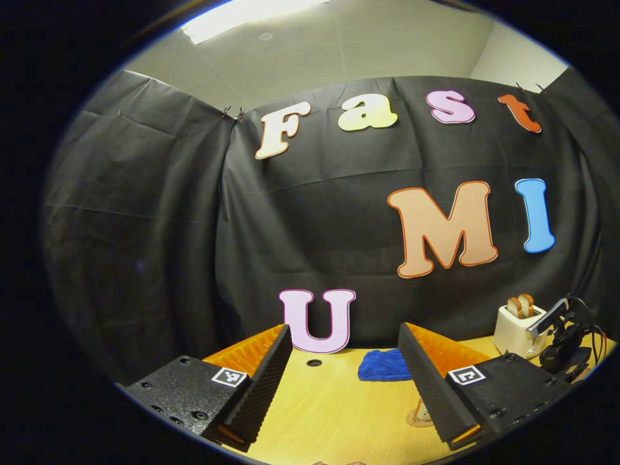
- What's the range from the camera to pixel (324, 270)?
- Pixel (324, 270) is at a depth of 70.7 cm.
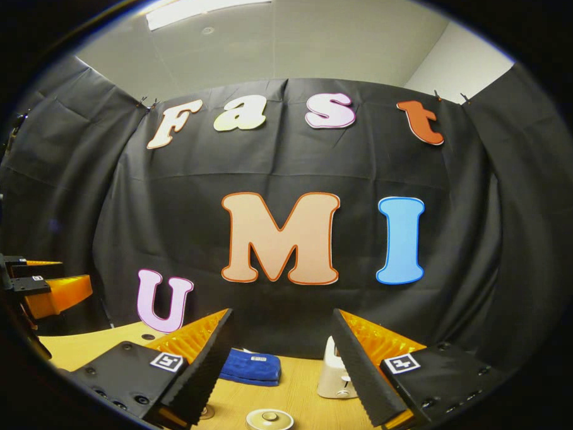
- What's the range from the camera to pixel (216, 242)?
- Pixel (216, 242) is at a depth of 64.8 cm.
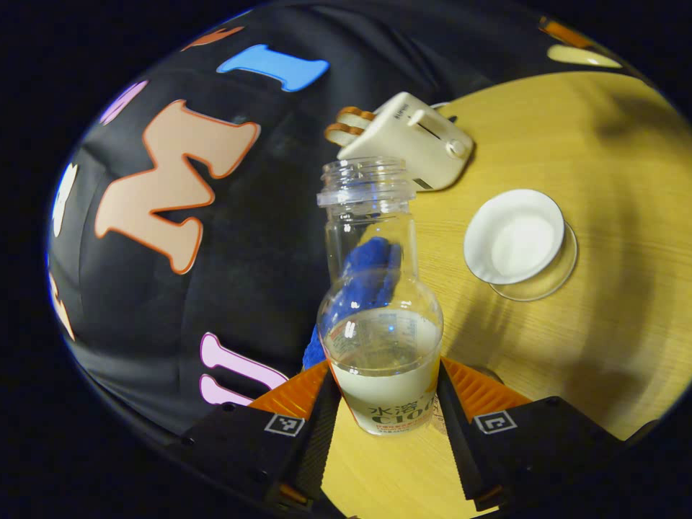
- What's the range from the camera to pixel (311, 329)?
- Pixel (311, 329) is at a depth of 52.8 cm.
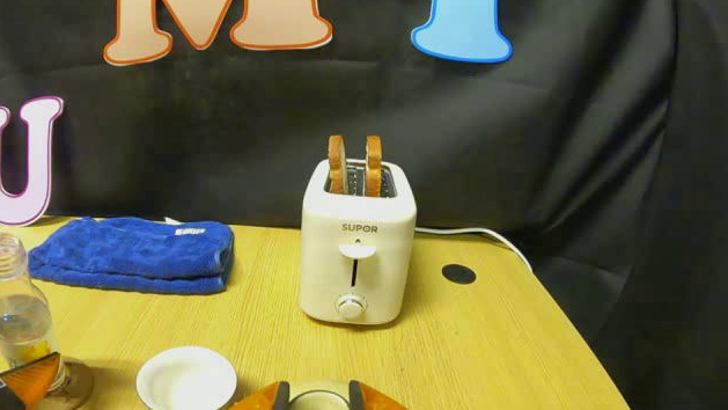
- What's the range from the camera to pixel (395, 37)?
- Pixel (395, 37) is at a depth of 53.3 cm.
